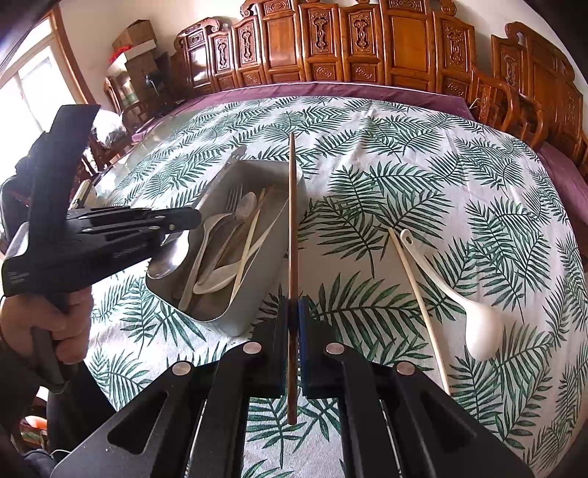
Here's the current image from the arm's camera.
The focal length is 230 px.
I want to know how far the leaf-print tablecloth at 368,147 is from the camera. 13.9 inches.
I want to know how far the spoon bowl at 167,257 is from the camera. 7.1 inches.
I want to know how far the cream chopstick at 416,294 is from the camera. 7.8 inches.
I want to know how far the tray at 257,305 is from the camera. 8.7 inches.
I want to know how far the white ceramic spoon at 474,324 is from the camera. 6.0 inches.
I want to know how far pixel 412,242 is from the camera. 8.9 inches.
